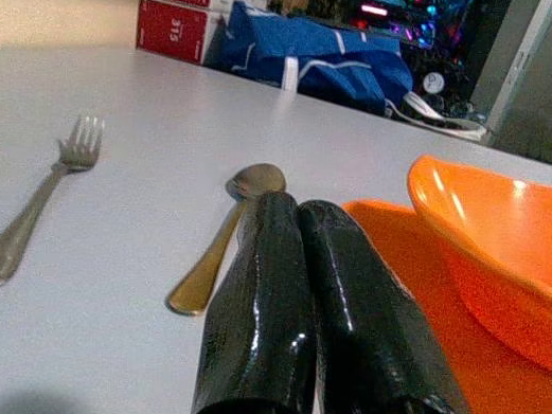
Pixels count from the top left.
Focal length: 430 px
From the viewpoint of this photo, the spot at column 516, row 412 is 19 cm away.
Relative to the spot at column 195, row 248, the spot at column 372, row 41 is further back by 55 cm.
Out of the spot at column 420, row 91 and the spot at column 84, row 336, closest to the camera is the spot at column 84, row 336.
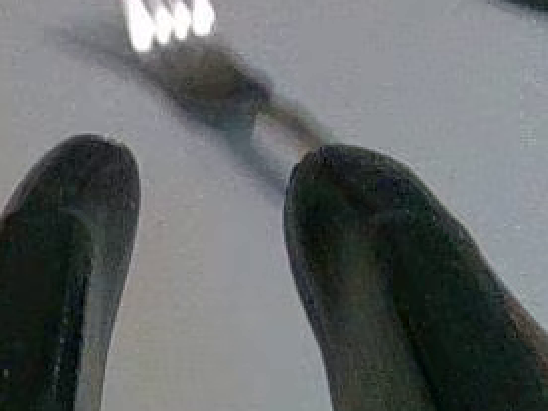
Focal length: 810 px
From the viewpoint of this photo, the spot at column 314, row 251 is 9 cm away.
Out of the spot at column 433, row 84 and the spot at column 427, row 247, closest to the camera is the spot at column 427, row 247.
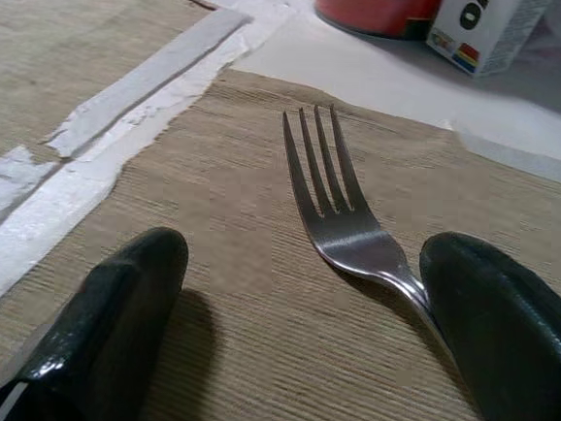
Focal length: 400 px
From the viewpoint of this photo, the silver fork @ column 336, row 205 is 14 cm away.
Out of the spot at column 331, row 61 and the spot at column 247, row 399, closest to the camera is the spot at column 247, row 399.
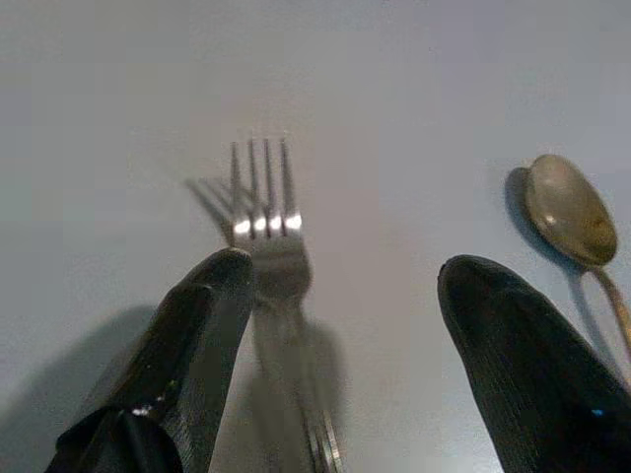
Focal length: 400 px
From the viewpoint of this photo, the spot at column 366, row 313 is 14 cm away.
Out of the spot at column 241, row 329 and the fork @ column 267, row 247, closest to the camera is the spot at column 241, row 329.
